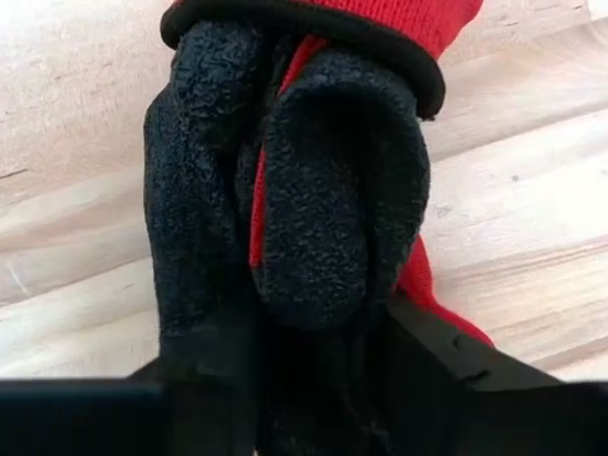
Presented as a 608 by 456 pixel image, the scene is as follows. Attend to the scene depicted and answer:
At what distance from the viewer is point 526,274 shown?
0.413 ft

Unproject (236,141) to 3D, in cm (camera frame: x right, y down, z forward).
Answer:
(-1.3, -1.7, 7.8)

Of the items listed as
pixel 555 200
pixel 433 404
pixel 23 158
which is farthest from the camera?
pixel 555 200

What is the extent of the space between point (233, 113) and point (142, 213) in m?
0.05

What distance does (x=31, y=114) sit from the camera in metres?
0.10

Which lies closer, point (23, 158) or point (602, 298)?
point (23, 158)

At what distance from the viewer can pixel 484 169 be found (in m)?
0.12

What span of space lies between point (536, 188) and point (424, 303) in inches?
2.23

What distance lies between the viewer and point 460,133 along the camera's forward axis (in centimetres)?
12.2

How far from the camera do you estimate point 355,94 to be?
0.223 feet

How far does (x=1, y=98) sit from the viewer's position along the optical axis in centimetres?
10.3

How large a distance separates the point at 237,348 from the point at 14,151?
85 millimetres

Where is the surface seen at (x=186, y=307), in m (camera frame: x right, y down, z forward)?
(-0.025, 0.017, 0.087)

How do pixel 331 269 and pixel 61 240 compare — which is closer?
pixel 331 269

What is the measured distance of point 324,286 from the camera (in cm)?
7.8

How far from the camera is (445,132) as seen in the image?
0.397 feet

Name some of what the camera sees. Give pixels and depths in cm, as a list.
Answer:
- red-and-black fabric gloves (295, 189): 7.3 cm

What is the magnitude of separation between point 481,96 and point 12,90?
0.427 ft
